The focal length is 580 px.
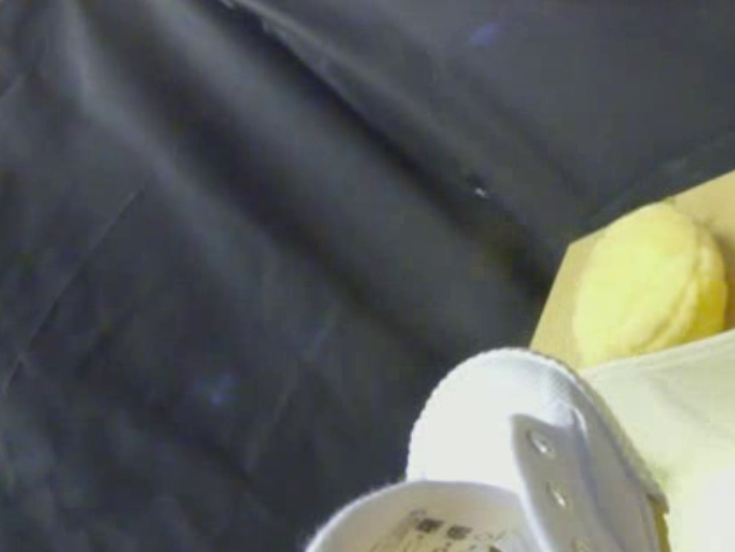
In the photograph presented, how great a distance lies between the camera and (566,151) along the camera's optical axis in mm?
887

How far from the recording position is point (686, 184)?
0.746 meters

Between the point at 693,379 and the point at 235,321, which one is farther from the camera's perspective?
the point at 235,321

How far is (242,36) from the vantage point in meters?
1.003

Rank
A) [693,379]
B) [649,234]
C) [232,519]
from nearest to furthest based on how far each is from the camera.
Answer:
[693,379] → [649,234] → [232,519]

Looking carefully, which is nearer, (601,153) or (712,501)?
(712,501)

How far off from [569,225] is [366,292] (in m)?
0.368

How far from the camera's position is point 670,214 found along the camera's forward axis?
1.571ft

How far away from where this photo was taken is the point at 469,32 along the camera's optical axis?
812 millimetres

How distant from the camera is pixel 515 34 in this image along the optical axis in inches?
30.34

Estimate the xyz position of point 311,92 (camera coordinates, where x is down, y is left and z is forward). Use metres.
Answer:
(-0.366, 0.129, 1.000)

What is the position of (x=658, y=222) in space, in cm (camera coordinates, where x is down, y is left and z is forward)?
(-6.3, -25.9, 48.1)

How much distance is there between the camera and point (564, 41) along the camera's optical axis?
0.733 meters

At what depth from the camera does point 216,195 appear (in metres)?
0.955

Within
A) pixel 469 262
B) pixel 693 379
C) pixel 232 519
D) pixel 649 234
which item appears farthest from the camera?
pixel 469 262

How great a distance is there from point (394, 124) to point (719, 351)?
864mm

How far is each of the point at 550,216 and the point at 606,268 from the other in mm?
481

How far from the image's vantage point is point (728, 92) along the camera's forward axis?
2.085 feet

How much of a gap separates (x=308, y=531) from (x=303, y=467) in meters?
0.106

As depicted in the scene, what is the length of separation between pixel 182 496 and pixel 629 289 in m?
0.708

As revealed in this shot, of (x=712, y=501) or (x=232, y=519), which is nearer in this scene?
(x=712, y=501)

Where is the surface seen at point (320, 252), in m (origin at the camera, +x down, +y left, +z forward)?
(-0.046, 0.080, 0.973)

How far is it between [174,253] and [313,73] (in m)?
0.423
